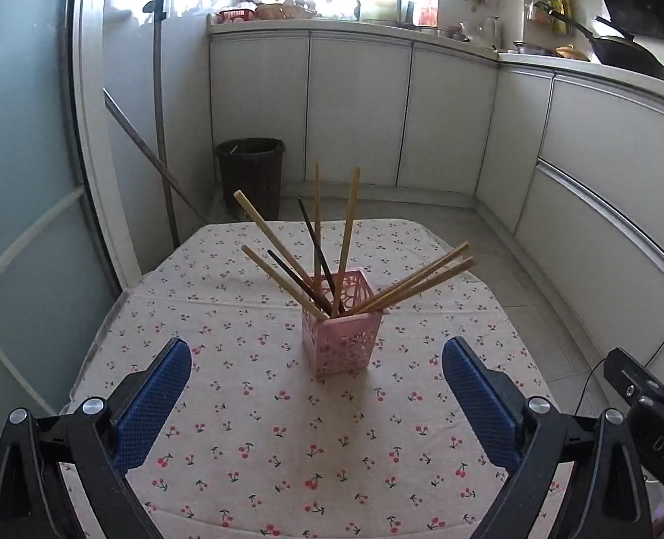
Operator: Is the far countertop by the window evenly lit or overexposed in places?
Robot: Overexposed in places
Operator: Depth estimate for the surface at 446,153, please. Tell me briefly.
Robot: That's 124.7 centimetres.
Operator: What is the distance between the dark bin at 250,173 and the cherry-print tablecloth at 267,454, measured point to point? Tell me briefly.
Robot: 90.8 centimetres
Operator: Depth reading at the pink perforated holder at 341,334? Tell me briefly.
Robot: Roughly 31.1 centimetres.
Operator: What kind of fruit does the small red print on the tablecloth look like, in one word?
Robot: Cherries
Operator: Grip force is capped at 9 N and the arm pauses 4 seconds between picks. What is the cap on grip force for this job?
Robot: 9 N
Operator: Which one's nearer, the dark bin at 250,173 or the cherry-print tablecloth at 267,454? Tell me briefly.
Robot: The cherry-print tablecloth.
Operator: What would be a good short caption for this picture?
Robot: Robot grippers facing a chopstick holder
